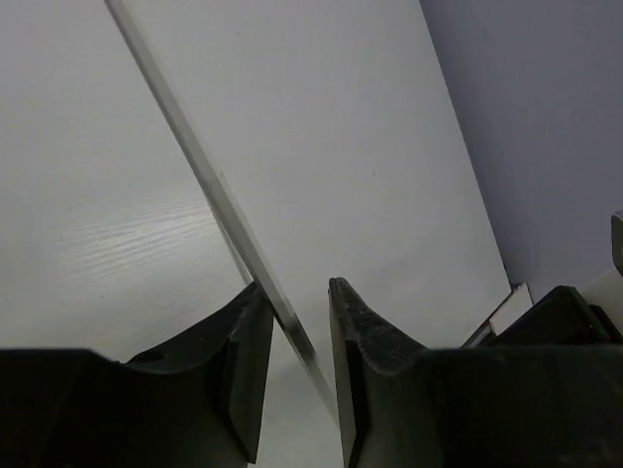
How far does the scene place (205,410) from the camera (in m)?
0.060

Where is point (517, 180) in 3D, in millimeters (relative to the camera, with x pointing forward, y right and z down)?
(727, 390, -101)

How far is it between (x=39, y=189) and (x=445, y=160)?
1.851 ft

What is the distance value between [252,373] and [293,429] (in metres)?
0.277

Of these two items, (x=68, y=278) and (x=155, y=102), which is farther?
(x=155, y=102)

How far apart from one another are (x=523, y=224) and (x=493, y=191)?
0.276 feet

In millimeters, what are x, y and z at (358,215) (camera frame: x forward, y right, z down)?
(460, 55, -22)

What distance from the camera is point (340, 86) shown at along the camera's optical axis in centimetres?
48.9

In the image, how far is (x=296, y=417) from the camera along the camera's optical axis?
344 millimetres

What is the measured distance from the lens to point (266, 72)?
0.409 meters

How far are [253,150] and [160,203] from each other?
0.110 m

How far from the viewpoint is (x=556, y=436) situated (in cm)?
2.9

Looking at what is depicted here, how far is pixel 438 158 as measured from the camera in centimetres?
62.5

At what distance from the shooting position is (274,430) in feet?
1.073

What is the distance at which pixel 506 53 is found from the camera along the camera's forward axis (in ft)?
2.258

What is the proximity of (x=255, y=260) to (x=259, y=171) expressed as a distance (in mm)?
87

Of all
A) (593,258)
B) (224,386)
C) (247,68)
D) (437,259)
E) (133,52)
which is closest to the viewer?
(224,386)

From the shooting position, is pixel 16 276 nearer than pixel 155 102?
Yes

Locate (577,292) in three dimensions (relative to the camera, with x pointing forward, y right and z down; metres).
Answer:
(0.179, 0.126, 0.028)

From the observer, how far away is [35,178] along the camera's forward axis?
0.249 metres

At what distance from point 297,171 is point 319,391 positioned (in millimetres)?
221

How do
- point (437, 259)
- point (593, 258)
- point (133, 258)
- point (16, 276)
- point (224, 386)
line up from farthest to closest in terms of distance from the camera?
point (593, 258), point (437, 259), point (133, 258), point (16, 276), point (224, 386)

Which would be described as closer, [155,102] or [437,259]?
[155,102]
